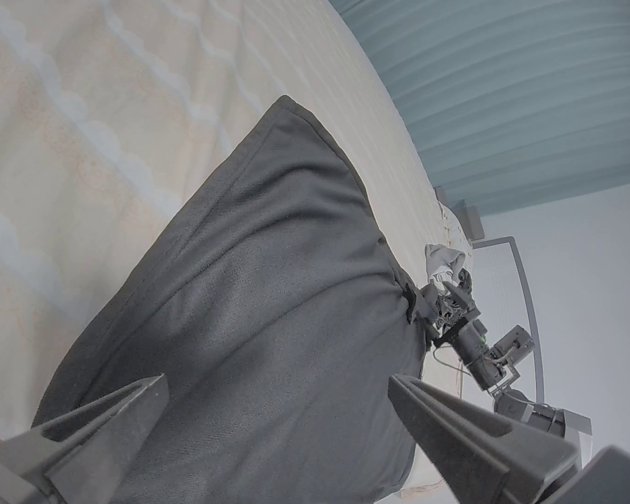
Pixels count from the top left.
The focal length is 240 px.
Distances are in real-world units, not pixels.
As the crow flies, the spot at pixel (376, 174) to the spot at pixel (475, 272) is 141.2 centimetres.
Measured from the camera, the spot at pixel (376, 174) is 46.4 centimetres away.
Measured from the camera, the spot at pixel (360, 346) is 27.0 centimetres away.
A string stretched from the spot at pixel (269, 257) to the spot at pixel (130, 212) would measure 10.0 centimetres.
